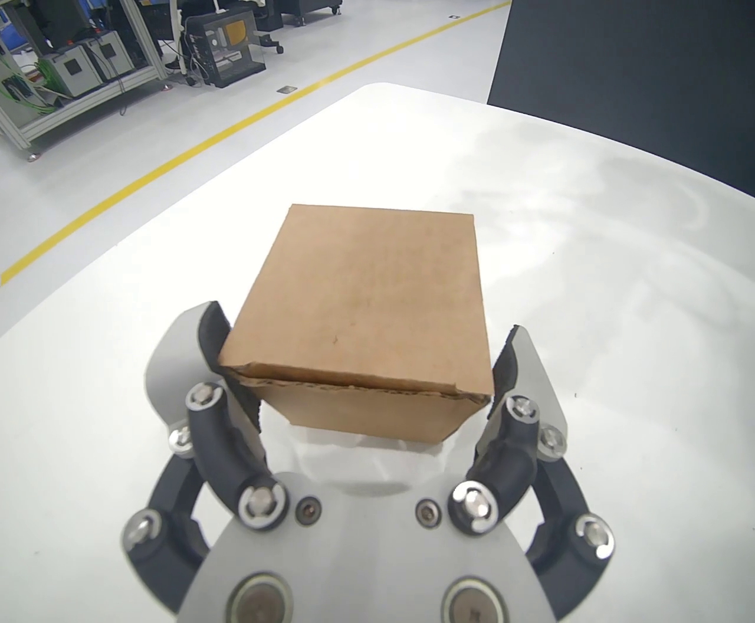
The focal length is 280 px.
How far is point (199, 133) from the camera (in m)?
1.699
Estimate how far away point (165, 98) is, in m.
2.061
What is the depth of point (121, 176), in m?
1.488
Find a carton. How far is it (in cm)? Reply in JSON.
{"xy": [365, 307], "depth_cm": 9.6}
